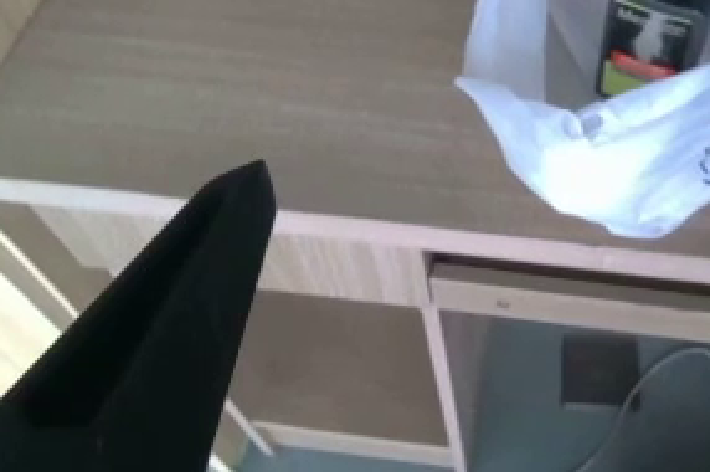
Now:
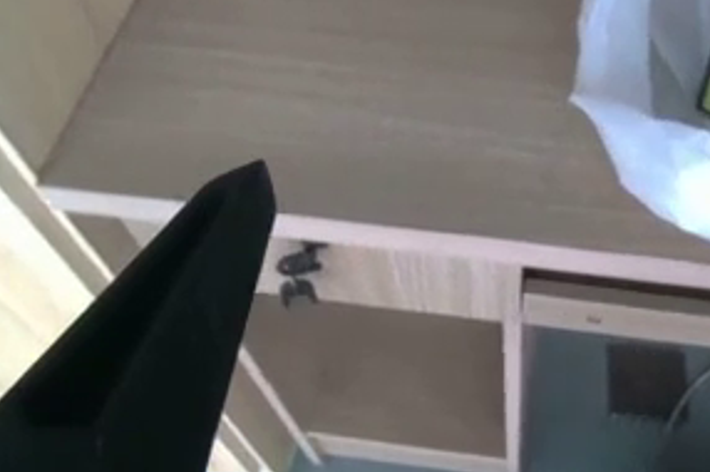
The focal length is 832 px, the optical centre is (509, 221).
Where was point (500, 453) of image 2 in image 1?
[443, 441]
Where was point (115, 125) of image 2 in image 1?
[19, 112]
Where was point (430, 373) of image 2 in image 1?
[379, 364]
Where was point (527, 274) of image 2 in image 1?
[434, 259]
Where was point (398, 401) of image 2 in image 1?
[346, 391]
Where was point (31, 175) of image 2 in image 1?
out of view
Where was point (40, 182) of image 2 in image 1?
out of view
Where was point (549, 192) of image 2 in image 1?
[444, 176]
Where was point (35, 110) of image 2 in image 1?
out of view
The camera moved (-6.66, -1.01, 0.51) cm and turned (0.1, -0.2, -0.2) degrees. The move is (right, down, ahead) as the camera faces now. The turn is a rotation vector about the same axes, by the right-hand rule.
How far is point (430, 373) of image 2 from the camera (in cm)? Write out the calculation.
In image 1: (379, 364)
Lens distortion: small
Corrected for the turn = (379, 364) rotated by (-0.1, 0.2, 0.2) degrees = (381, 365)
Disparity in x = 381 − 430 = -49 px
Pixels from centre = 381 − 509 = -128 px
Depth = (focal length × move right − pixels from centre × move ahead) ÷ disparity = (832 × (-6.66) − (-128) × 0.51) ÷ (-49) = (-5541.12 − (-65.28)) ÷ (-49) = -5475.84 ÷ (-49) = 111.8 cm
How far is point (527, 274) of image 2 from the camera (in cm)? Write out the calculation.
In image 1: (434, 259)
Lens distortion: small
Corrected for the turn = (434, 259) rotated by (-0.1, 0.2, 0.2) degrees = (437, 260)
Disparity in x = 437 − 527 = -90 px
Pixels from centre = 437 − 509 = -72 px
Depth = (focal length × move right − pixels from centre × move ahead) ÷ disparity = (832 × (-6.66) − (-72) × 0.51) ÷ (-90) = (-5541.12 − (-36.72)) ÷ (-90) = -5504.4 ÷ (-90) = 61.2 cm
